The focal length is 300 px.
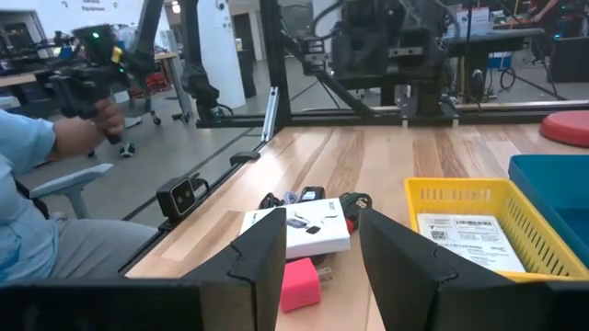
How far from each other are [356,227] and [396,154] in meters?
0.25

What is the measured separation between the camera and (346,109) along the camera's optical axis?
2.642ft

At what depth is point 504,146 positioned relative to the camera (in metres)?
0.55

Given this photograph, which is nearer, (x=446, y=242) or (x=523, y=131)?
(x=446, y=242)

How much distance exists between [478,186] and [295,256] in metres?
0.23

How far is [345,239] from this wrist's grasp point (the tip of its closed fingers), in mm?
192

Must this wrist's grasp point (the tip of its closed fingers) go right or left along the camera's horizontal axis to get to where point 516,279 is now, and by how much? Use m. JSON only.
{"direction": "right", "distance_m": 0.157}

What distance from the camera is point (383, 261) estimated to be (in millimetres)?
84

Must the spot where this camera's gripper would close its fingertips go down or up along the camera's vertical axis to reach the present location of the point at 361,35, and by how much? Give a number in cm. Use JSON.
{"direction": "up", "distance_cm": 20.9}

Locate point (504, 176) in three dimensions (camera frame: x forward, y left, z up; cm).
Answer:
(45.5, -32.0, -1.1)

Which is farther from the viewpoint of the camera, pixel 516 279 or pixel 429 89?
pixel 429 89

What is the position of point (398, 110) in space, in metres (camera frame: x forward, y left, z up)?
(0.744, -0.255, 0.144)

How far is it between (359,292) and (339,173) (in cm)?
26.2

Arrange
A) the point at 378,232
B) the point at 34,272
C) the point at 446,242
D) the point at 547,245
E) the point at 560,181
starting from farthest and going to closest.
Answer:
the point at 34,272, the point at 560,181, the point at 446,242, the point at 547,245, the point at 378,232

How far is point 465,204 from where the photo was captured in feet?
1.18

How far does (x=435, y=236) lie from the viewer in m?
0.33

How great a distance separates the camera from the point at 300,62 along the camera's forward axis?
0.74m

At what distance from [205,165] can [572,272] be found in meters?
2.66

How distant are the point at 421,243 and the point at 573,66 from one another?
484.7 cm

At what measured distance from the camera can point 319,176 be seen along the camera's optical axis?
52.4 centimetres

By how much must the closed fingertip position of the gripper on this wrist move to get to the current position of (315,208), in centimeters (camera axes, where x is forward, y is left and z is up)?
(24.2, -1.2, -2.8)

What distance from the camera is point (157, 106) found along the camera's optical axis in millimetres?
4473

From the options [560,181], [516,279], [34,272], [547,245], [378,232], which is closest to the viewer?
[378,232]

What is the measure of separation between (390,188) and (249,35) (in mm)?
4071

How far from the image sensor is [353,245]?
348mm

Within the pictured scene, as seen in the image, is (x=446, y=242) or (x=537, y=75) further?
(x=537, y=75)

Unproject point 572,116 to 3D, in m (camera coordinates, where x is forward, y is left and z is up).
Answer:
(0.564, -0.526, 0.100)
